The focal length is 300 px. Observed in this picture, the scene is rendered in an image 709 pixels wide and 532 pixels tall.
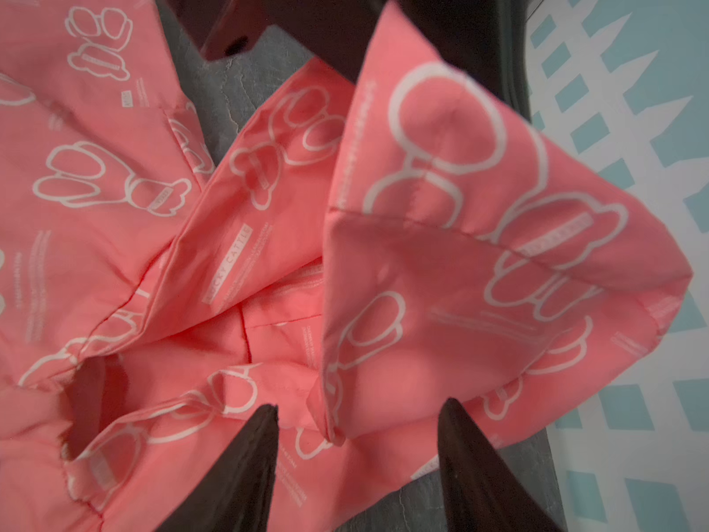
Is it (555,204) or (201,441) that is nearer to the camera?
(555,204)

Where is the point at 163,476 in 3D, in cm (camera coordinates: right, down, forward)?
(-8.2, 8.4, 13.0)

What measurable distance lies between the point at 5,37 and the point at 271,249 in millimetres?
202

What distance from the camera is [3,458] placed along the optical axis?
0.387ft

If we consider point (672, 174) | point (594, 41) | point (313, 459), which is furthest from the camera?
point (594, 41)

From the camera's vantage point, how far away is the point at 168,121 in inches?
7.15

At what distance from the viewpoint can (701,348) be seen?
0.711 feet

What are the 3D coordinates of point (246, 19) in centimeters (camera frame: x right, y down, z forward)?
(-2.8, -6.0, 7.6)

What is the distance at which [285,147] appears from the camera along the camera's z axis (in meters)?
0.13

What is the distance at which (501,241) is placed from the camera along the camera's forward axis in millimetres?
70

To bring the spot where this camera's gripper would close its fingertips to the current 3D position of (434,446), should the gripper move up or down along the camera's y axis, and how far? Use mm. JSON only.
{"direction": "down", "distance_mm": 34}

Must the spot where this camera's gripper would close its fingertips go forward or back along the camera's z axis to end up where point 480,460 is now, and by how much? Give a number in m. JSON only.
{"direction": "back", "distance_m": 0.025}

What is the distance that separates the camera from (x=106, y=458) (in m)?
0.12

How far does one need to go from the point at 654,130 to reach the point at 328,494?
378 millimetres

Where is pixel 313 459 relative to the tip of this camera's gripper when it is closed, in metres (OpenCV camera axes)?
(-0.021, 0.040, 0.054)

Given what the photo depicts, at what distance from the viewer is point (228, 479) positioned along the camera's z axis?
67mm

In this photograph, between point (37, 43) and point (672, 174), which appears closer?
point (37, 43)

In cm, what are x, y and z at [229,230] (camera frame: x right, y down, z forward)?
(-6.0, -1.6, 14.4)

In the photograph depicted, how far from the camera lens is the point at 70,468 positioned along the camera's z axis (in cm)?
11.2

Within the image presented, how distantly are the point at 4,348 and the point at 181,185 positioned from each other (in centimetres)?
9.9

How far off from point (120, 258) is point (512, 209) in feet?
0.55

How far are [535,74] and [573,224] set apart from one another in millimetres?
451

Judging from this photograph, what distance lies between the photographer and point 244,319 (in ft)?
0.56

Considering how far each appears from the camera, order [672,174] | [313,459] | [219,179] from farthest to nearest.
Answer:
[672,174] → [313,459] → [219,179]

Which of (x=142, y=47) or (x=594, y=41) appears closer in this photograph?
(x=142, y=47)

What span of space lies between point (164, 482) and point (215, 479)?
0.09m

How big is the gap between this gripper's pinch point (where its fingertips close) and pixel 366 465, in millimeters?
73
